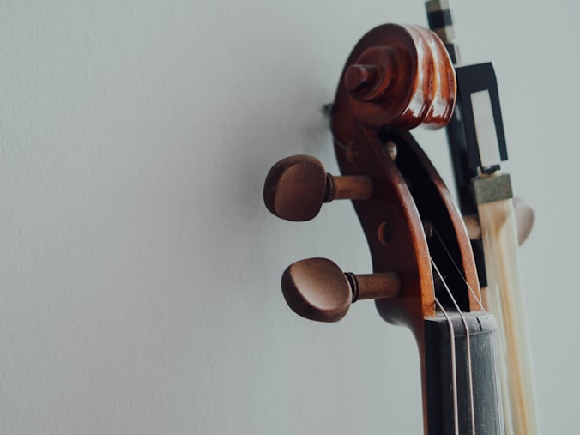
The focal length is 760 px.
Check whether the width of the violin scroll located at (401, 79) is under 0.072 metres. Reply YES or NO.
YES
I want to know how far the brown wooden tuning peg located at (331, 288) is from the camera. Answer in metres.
~0.266 metres
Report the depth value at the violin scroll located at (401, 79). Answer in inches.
~10.8 inches
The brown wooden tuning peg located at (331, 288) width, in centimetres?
~2.1 centimetres
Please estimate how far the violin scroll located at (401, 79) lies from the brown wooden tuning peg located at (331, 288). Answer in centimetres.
~7.9 centimetres
